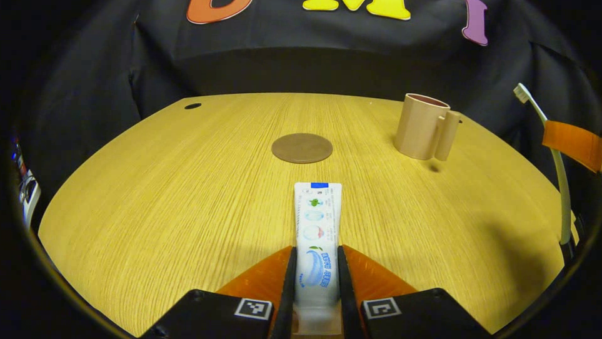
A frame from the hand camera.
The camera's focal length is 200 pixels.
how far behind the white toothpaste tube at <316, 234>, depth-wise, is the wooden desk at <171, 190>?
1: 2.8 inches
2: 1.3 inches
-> 1: 2.8 inches
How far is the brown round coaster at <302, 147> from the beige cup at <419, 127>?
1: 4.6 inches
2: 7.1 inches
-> 2: 7.1 inches
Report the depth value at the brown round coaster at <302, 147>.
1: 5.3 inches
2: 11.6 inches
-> 2: 11.6 inches
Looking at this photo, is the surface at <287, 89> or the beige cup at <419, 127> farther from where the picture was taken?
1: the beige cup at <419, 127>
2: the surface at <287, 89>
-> 2: the surface at <287, 89>
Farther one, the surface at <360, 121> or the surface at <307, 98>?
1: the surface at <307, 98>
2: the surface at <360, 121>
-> 1: the surface at <307, 98>
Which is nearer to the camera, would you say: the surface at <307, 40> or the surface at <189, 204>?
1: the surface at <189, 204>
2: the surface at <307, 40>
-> 1: the surface at <189, 204>
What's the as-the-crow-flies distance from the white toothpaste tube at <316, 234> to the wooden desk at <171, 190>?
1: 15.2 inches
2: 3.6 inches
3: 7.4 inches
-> 3: 7.4 inches
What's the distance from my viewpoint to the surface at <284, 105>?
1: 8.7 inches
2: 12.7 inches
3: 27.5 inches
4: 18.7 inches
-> 4: 18.7 inches
